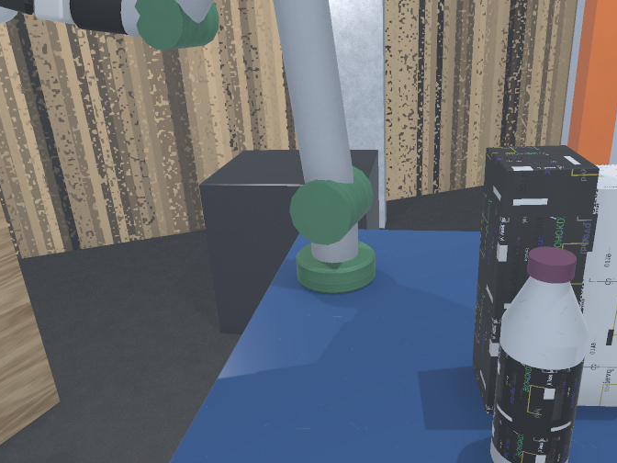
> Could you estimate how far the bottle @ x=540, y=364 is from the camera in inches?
Looks like 13.8 inches.
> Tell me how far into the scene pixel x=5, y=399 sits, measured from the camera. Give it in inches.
Close to 65.2 inches.
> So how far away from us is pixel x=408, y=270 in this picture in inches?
28.7 inches from the camera.
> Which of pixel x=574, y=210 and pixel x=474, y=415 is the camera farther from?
Pixel x=474, y=415, by depth.
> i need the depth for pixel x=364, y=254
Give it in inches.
27.7 inches.
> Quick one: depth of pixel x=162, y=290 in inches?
Maybe 99.4 inches.
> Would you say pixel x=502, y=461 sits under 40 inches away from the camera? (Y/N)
Y
